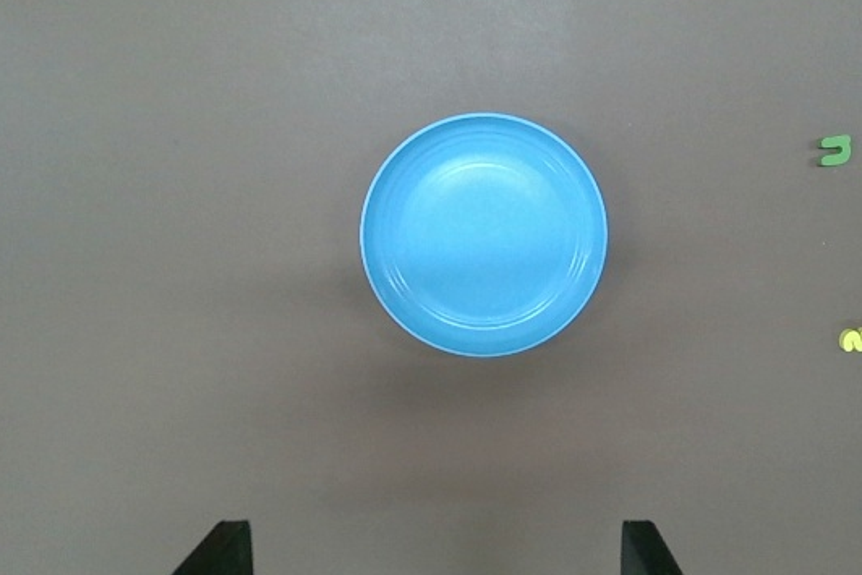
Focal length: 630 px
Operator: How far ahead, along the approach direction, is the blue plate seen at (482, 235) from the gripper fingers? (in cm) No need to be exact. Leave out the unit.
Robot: 36
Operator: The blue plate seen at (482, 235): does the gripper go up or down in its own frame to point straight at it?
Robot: up
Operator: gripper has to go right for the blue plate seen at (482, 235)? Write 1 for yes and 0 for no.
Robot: 1
